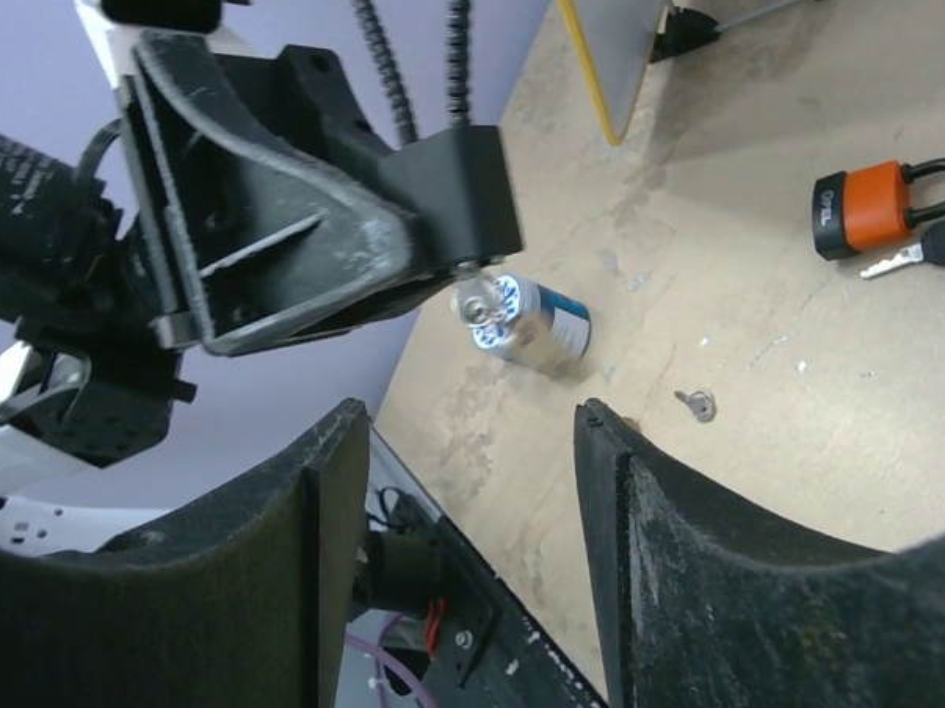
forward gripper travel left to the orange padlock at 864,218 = 18.3 centimetres
